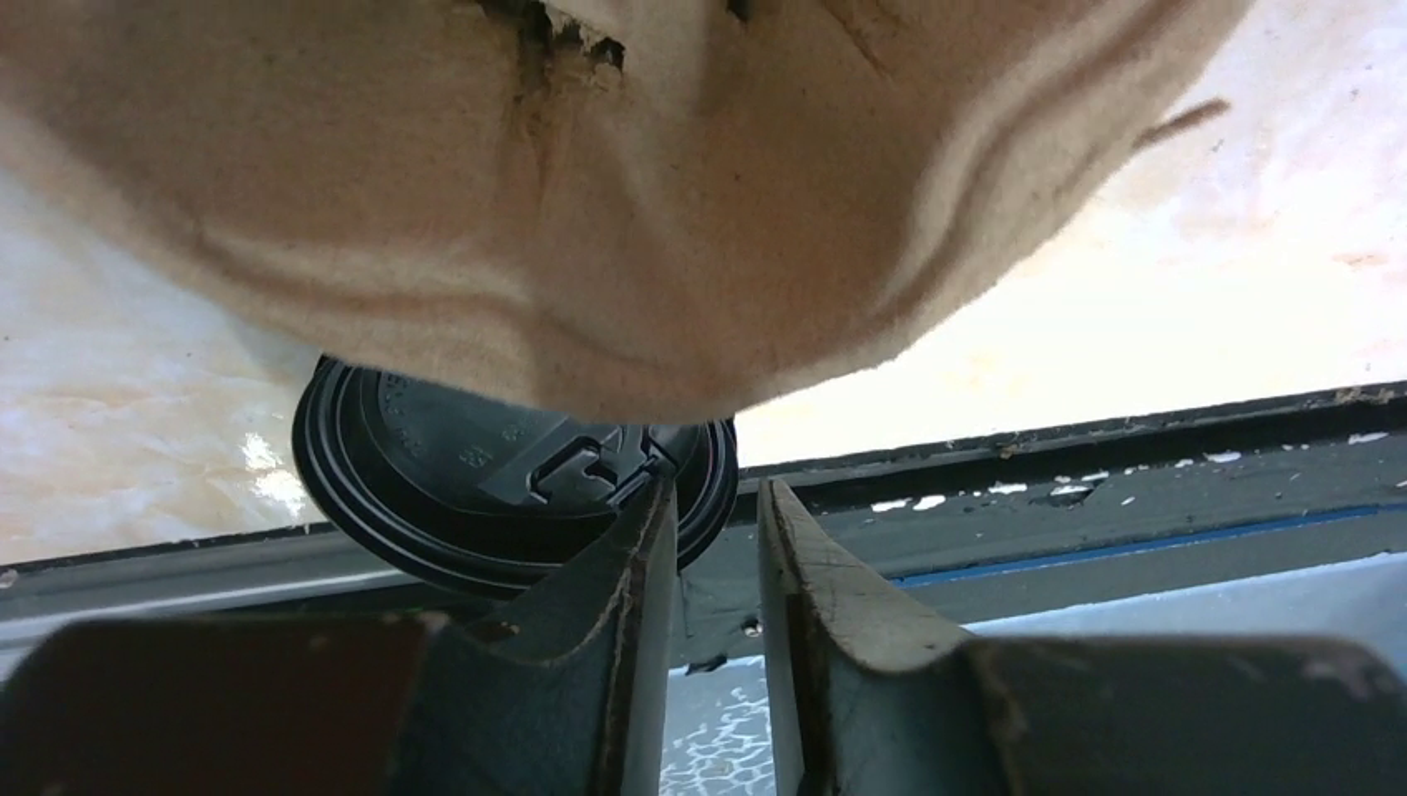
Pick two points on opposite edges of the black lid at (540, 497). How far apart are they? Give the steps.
Actual span ~ 9.7 cm
Edges: (296, 460), (721, 526)
Span in pixels = sqrt((721 - 296)**2 + (526 - 460)**2) = 430 px
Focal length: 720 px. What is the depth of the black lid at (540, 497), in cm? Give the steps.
Distance from the camera = focal length * actual span / span in pixels = 720 * 9.7 / 430 = 16.2 cm
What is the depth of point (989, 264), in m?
0.084
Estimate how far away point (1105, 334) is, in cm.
22.1
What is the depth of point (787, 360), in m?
0.092
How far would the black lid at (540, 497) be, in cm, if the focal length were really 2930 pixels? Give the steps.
Distance from the camera = focal length * actual span / span in pixels = 2930 * 9.7 / 430 = 66.1 cm
